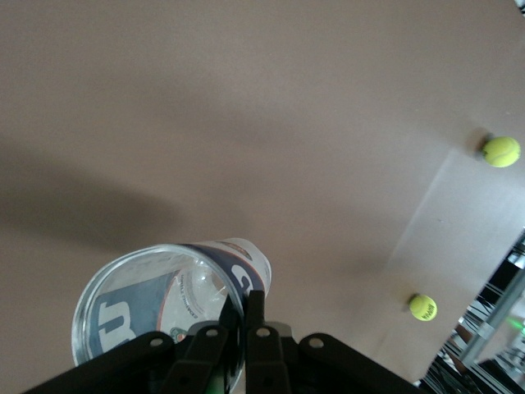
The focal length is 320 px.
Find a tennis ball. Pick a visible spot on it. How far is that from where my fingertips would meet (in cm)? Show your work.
Where the fingertips would meet: at (245, 320), depth: about 16.4 cm
Tennis ball: at (502, 151), depth: about 70.3 cm
Ahead = object depth - fingertip depth = 70.3 - 16.4 = 53.9 cm
Right of the fingertips: about 54.0 cm
Down from the fingertips: about -17.2 cm
Straight-line distance = sqrt(ahead^2 + right^2 + down^2) = sqrt(53.9^2 + 54.0^2 + (-17.2)^2) = 78.2 cm
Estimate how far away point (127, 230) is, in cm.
37.3
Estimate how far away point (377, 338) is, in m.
0.937
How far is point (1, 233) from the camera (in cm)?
30.6
